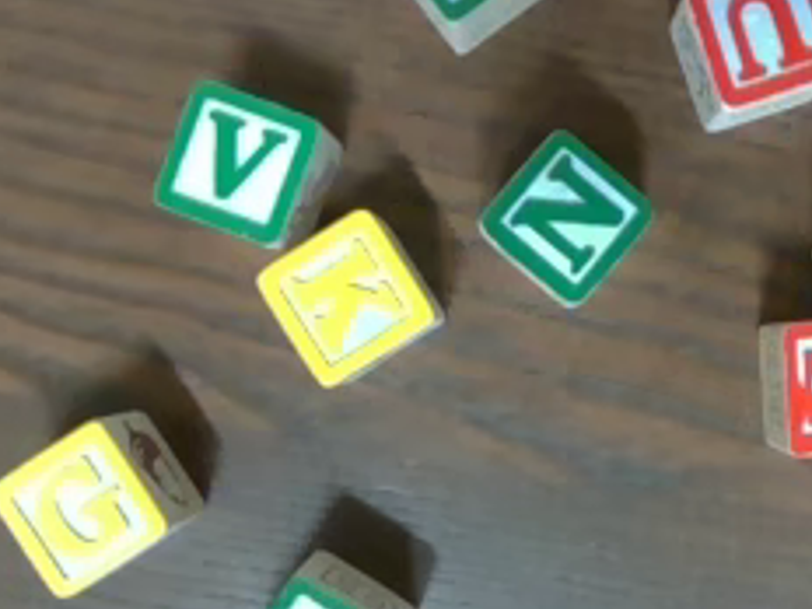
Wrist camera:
| the pale yellow-faced cube at pixel (344, 292) width across | 32 millimetres |
| width across the green block at pixel (572, 211) | 31 millimetres |
| the green block at pixel (572, 211) depth | 256 millimetres |
